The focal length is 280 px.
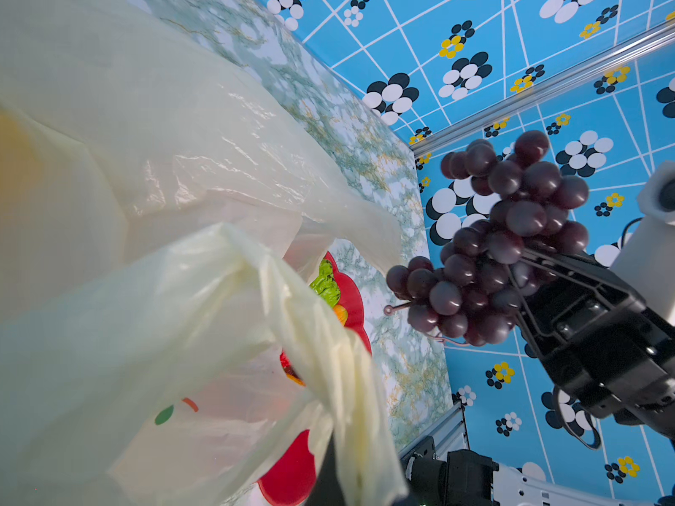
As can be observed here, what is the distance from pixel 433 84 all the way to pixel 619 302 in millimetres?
694

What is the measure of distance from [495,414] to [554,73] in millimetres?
831

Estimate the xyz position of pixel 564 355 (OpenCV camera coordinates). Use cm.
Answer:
(14.2, 6.0, 17.0)

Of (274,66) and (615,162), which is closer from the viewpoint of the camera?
(274,66)

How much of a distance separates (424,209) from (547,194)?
0.779 m

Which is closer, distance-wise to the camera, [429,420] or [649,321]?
[649,321]

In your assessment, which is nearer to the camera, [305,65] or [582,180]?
[582,180]

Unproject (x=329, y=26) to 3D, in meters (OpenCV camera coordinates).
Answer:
(-0.015, -0.421, 0.539)

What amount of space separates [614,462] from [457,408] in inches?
12.26

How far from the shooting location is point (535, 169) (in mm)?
148

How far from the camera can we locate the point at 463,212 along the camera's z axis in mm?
819

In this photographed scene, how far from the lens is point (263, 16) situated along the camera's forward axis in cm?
46.2

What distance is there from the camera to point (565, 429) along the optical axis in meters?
0.625

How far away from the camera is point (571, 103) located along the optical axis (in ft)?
2.191

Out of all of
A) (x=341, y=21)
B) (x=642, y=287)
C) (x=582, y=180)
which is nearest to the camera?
(x=582, y=180)

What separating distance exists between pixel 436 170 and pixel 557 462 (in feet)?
2.497

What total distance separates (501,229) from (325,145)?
1.407 ft

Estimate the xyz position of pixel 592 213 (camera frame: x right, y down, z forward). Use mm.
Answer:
(606, -86, 623)

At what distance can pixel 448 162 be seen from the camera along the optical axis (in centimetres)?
18.5

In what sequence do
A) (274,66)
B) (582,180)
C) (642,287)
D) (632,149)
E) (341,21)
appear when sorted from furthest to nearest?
(632,149) → (341,21) → (274,66) → (642,287) → (582,180)

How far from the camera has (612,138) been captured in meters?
0.609

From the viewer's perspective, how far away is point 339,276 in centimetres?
41.2

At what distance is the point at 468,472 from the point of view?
0.433 meters
